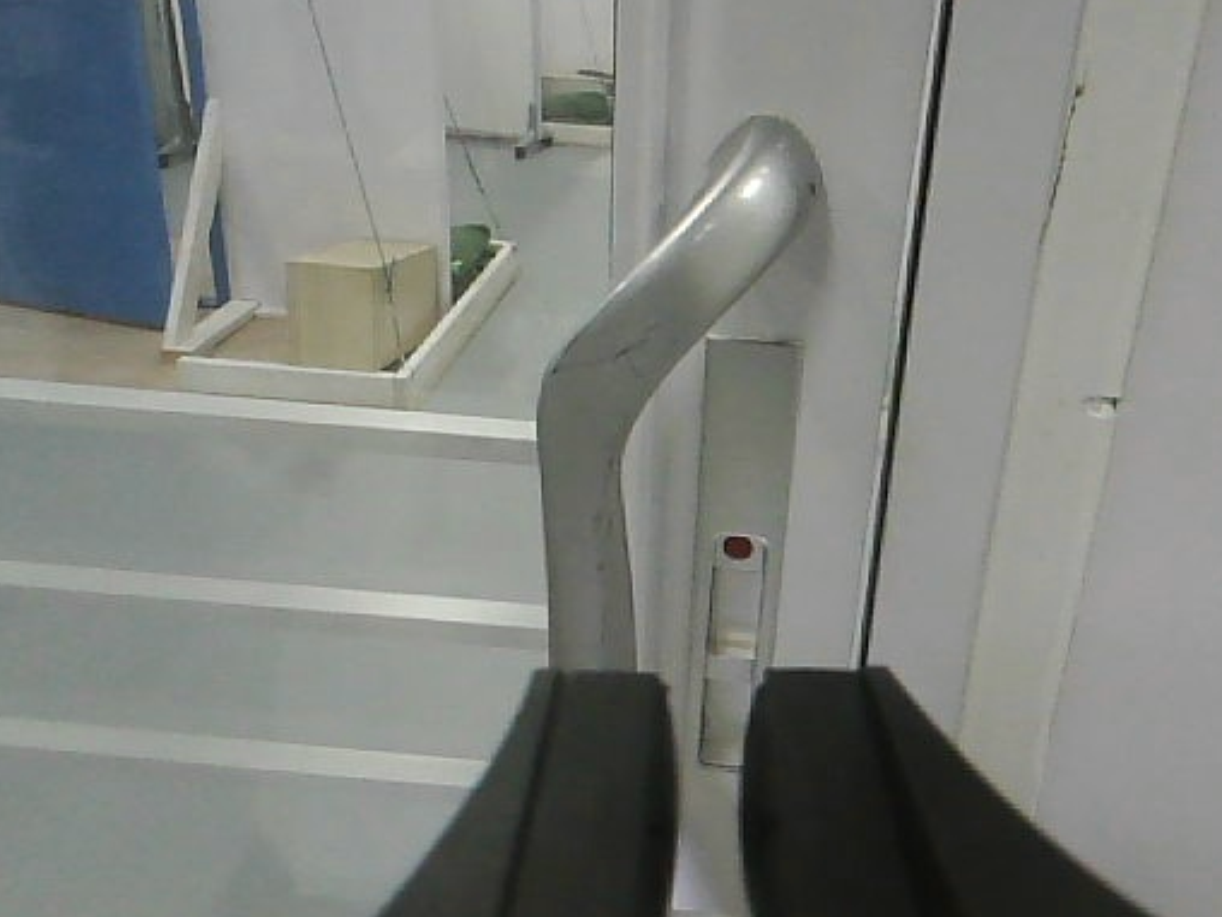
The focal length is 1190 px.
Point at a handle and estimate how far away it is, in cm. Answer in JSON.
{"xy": [737, 227], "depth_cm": 29.0}
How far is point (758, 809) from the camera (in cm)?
9.1
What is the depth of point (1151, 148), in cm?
31.3
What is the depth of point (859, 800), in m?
0.091
